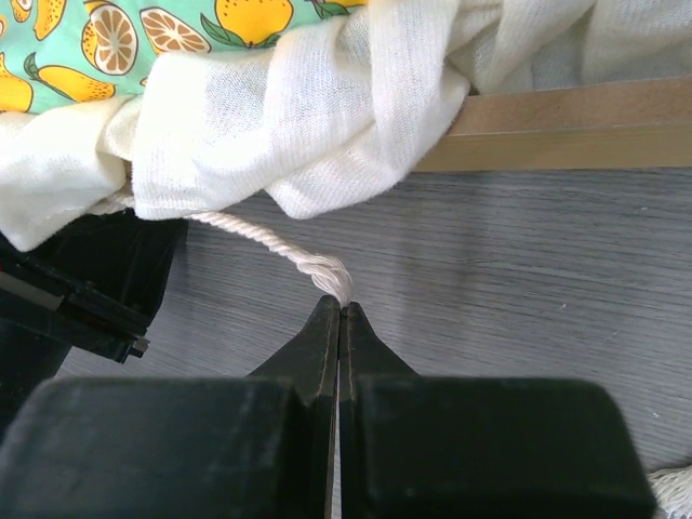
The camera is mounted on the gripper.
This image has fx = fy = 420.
between pixel column 593, row 347 and pixel column 254, row 291 which is further from camera
Pixel column 254, row 291
How far do you reckon pixel column 254, row 291 is from pixel column 513, row 266?
14.6 cm
Which would the camera see as farther away: pixel column 666, row 470 or pixel column 214, row 119?
Pixel column 666, row 470
Depth reading at pixel column 513, row 266?
19.0 cm
How much distance separates the camera from pixel column 343, row 141?
10.5 cm
From this vantage point, how far off is pixel column 15, row 127?
14.5 cm
Length of the straight line joining pixel column 666, row 470 and pixel column 343, row 141?
18.1 cm
